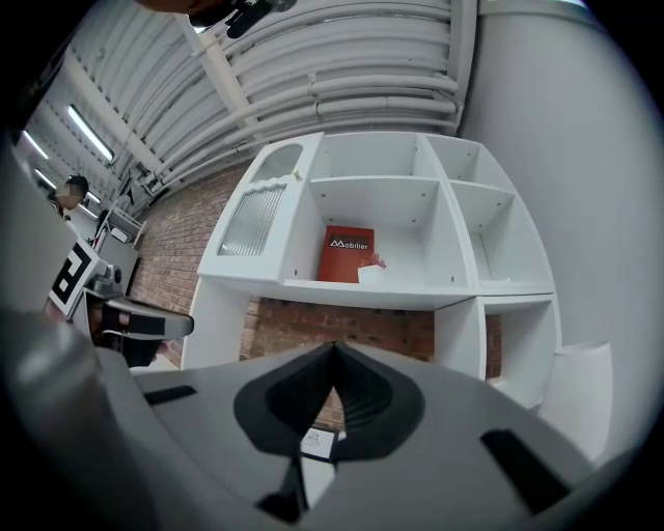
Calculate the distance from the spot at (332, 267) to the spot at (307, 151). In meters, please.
0.428 meters.
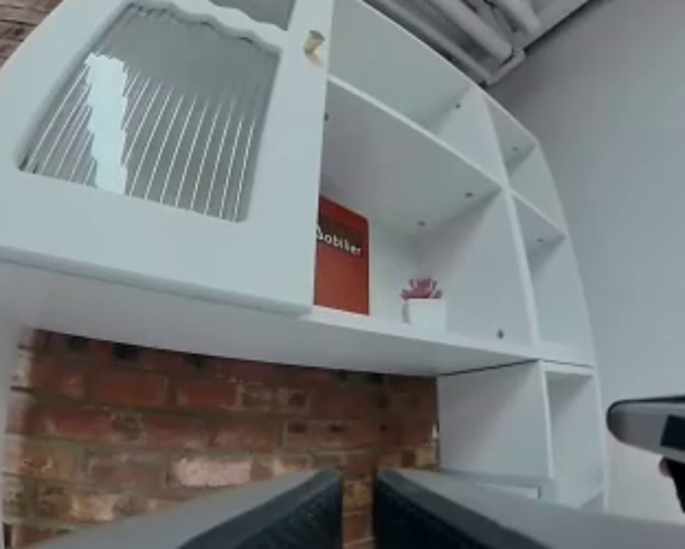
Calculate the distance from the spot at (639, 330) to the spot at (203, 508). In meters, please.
1.140 meters.
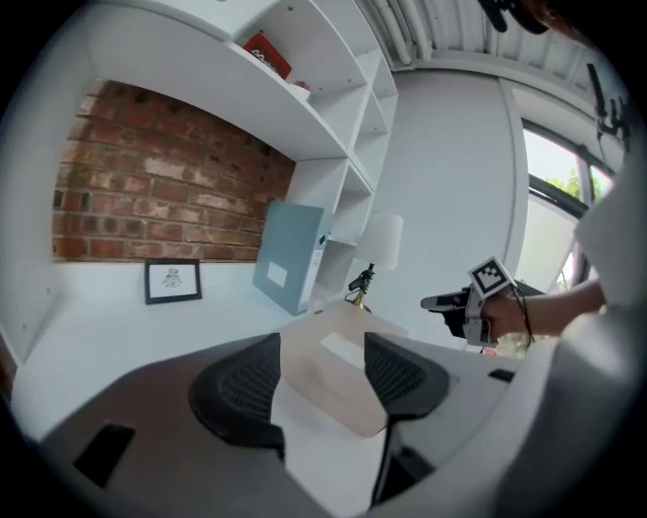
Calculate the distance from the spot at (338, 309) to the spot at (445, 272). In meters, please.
0.707 meters.
